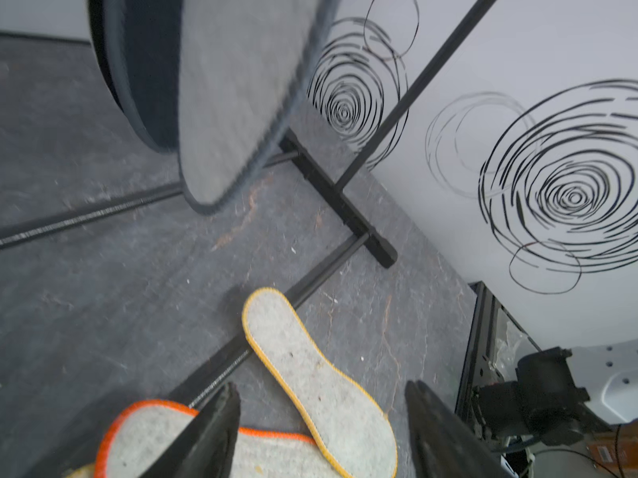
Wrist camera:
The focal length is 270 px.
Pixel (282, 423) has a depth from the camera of 10 inches.
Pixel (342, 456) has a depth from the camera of 10 inches.
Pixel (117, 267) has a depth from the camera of 10 inches.
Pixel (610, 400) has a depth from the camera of 11 inches.
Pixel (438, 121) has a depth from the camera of 22 inches.
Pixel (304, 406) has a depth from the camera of 10 inches.
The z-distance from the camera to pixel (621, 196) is 18 inches.
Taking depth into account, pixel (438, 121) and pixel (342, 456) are 23 inches apart.
